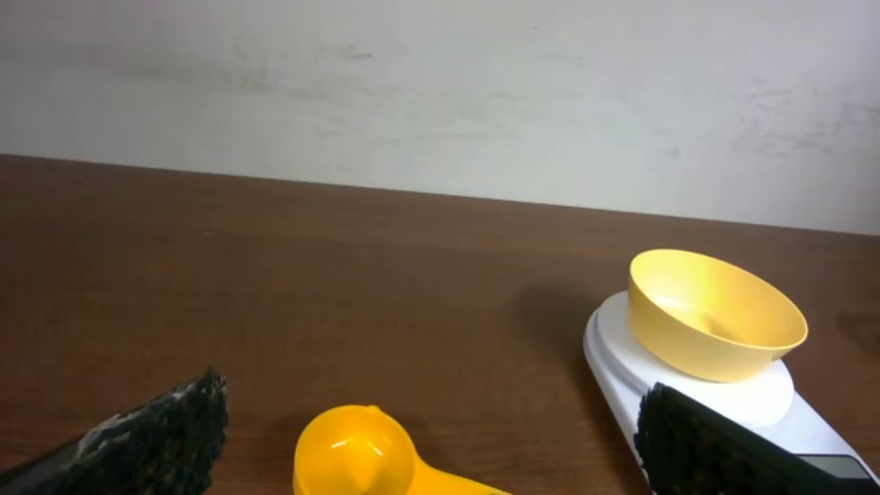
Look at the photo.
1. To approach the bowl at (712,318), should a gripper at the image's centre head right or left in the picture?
right
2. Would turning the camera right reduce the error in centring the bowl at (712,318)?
yes
